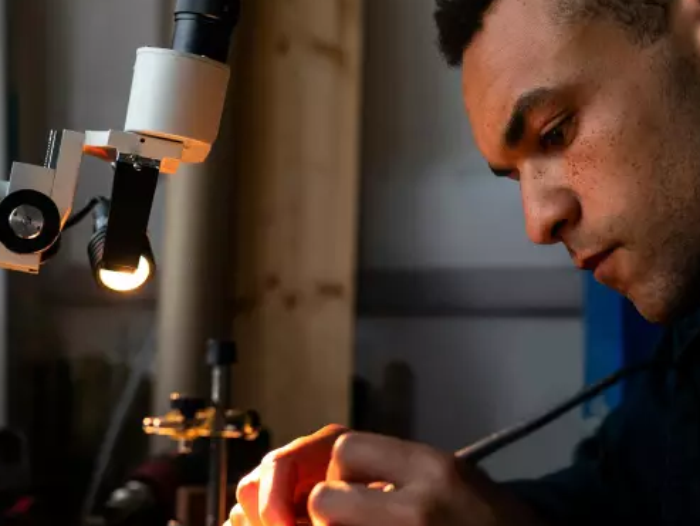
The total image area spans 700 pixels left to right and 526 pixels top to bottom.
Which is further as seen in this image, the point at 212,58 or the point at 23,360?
the point at 23,360

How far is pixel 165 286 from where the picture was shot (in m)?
2.07

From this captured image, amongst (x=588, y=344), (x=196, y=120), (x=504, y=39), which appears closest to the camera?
(x=196, y=120)

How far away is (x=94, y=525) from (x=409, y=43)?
3.25 feet

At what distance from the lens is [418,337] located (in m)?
2.22

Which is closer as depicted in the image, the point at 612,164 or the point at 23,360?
the point at 612,164

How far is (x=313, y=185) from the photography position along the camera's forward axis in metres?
2.14

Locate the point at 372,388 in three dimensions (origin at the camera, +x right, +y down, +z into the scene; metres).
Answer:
(0.04, 0.19, 2.20)

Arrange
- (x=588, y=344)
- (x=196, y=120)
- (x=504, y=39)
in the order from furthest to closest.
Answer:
(x=588, y=344), (x=504, y=39), (x=196, y=120)

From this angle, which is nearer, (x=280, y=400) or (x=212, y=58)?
(x=212, y=58)

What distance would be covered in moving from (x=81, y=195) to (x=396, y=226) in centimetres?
48

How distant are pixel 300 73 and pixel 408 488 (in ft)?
4.16

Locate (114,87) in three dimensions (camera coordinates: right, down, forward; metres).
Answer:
(-0.36, -0.27, 2.19)

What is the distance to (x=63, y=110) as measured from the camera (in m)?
2.19

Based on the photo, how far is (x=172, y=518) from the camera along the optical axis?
1604 mm

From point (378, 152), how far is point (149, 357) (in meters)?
0.48

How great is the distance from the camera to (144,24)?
2.18 meters

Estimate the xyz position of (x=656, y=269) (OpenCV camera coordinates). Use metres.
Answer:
(0.26, 0.01, 1.16)

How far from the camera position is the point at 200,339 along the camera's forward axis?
2.05 m

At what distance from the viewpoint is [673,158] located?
113cm

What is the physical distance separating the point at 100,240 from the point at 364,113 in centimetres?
127

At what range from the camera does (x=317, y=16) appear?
7.09 feet

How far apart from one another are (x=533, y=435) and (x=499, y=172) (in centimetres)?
107
